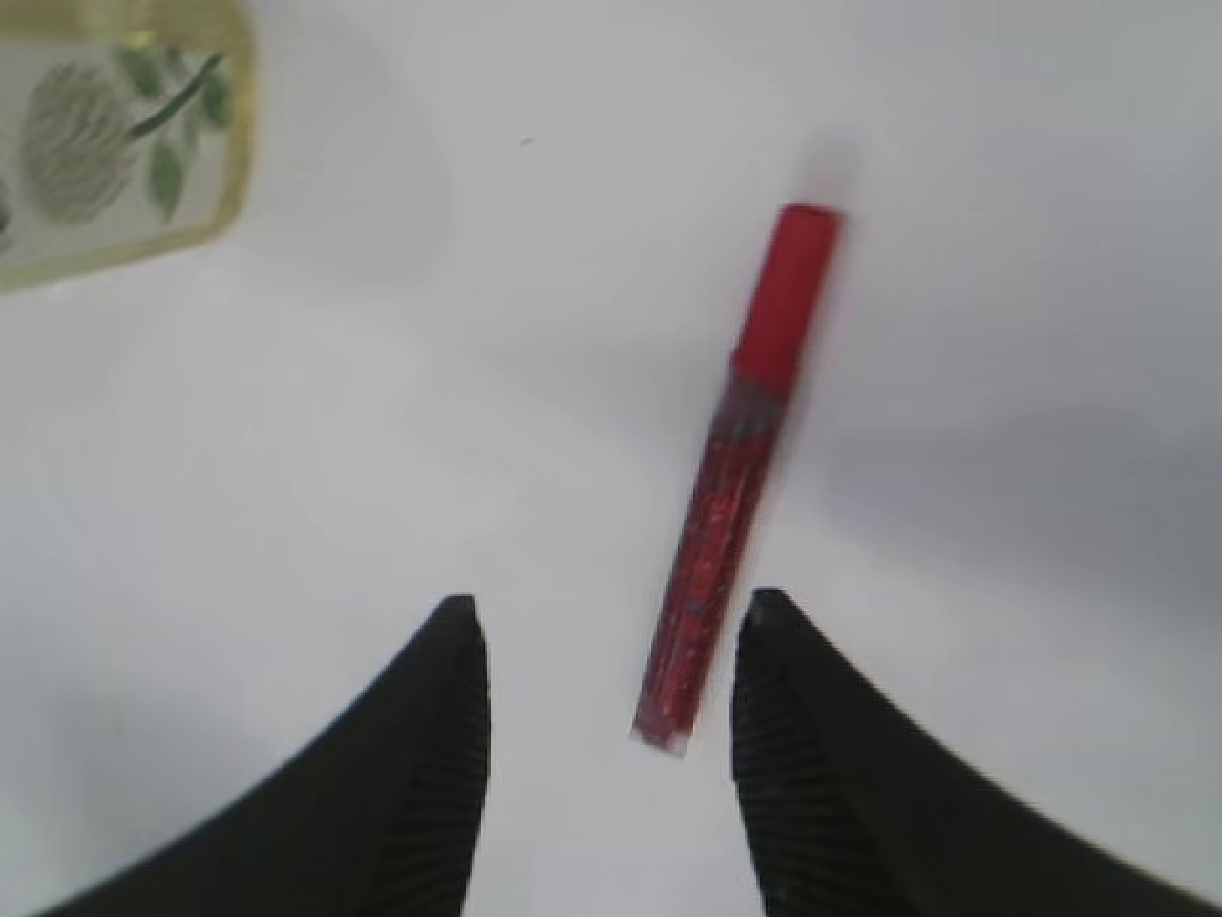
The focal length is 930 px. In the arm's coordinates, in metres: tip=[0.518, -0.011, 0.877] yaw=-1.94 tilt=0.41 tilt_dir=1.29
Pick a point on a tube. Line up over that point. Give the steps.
Tube: at (736, 480)
Where the gripper would land: (748, 397)
Gap right in the picture: about -0.002 m
Gap up in the picture: about -0.018 m
Picture right, in the arm's axes = (cos(yaw), sin(yaw)) = (cos(-1.94), sin(-1.94)) = (-0.361, -0.933)
Picture up, in the arm's axes = (-sin(yaw), cos(yaw)) = (0.933, -0.361)
Move = gap right * picture right + gap up * picture up = -0.002 * (-0.361, -0.933) + (-0.018) * (0.933, -0.361) = (-0.016, 0.008) m
Goal = tip + move = (0.518, -0.011) + (-0.016, 0.008) = (0.502, -0.003) m
Length of the move = sqrt((-0.016)^2 + 0.008^2) = 0.018 m
Already lined up (within 0.02 m)? 0.018 < 0.02, so yes
